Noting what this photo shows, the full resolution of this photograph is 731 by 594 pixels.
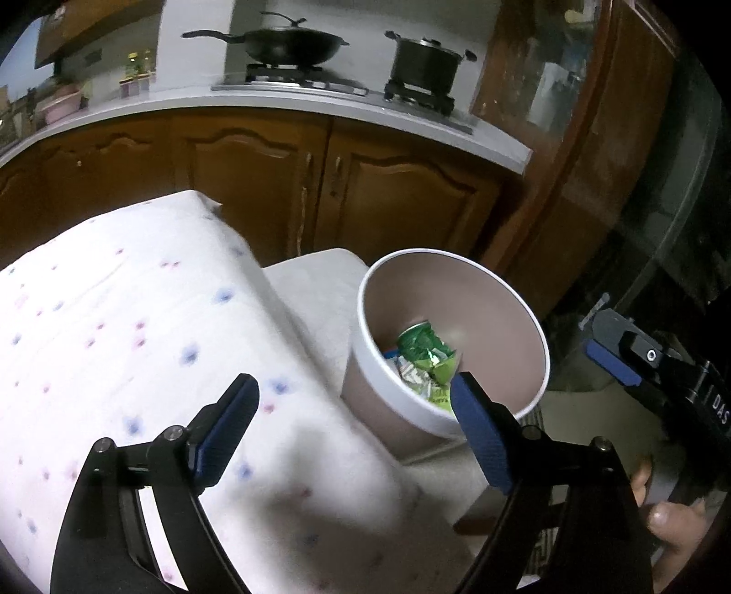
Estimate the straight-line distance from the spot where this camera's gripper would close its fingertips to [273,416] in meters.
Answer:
0.081

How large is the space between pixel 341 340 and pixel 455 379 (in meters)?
0.395

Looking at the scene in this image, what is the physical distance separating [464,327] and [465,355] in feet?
0.134

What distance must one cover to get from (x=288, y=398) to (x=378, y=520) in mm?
104

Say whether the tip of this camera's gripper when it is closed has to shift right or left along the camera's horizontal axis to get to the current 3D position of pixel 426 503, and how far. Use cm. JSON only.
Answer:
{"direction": "right", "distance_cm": 5.3}

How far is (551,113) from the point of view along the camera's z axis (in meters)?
0.497

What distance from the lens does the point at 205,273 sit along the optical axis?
0.800ft

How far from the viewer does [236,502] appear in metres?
0.128

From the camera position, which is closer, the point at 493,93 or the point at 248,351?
the point at 248,351

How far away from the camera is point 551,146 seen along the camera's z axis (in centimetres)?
47.1

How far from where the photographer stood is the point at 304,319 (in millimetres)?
511

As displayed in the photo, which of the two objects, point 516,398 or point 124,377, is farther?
point 516,398

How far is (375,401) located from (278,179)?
2.073 feet

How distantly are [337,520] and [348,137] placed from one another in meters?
0.681

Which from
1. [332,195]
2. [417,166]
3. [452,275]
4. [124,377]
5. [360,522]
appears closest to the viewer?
[360,522]

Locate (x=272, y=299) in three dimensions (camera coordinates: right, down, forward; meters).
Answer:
(-0.076, 0.000, 0.265)

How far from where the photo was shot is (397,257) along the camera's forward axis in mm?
288

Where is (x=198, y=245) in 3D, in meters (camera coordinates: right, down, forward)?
(-0.165, -0.060, 0.269)

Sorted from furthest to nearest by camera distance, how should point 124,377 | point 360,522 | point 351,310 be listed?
point 351,310, point 124,377, point 360,522

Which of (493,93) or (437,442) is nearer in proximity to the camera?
(437,442)

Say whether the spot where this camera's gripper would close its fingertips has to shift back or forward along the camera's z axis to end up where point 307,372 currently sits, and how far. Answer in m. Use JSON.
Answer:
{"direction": "forward", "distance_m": 0.077}

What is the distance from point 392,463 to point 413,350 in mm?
183

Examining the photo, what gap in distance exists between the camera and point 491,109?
78.3 cm

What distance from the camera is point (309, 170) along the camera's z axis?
0.645 meters

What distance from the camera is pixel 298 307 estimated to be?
52.9 cm

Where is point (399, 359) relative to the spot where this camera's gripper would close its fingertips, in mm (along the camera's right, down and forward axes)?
(62, 42, 229)

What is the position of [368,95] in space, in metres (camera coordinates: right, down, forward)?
(0.047, -0.568, 0.633)
